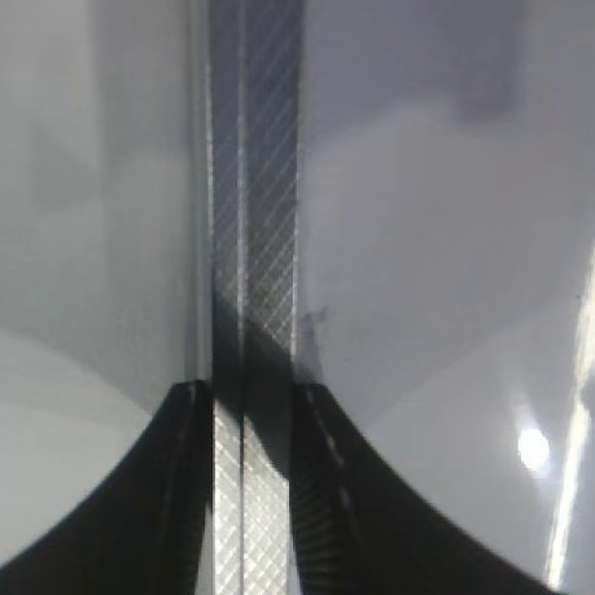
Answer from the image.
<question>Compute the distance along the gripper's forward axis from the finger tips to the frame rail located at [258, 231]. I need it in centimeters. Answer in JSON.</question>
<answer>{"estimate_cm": 1.0}</answer>
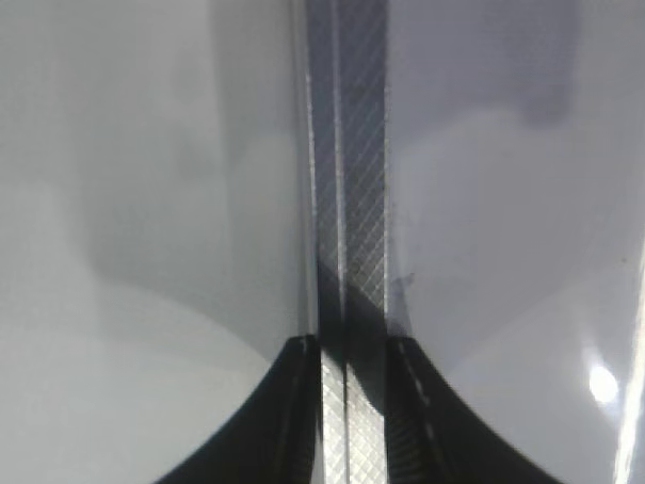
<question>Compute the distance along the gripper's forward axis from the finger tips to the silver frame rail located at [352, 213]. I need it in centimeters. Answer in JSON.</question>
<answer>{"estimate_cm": 1.0}</answer>
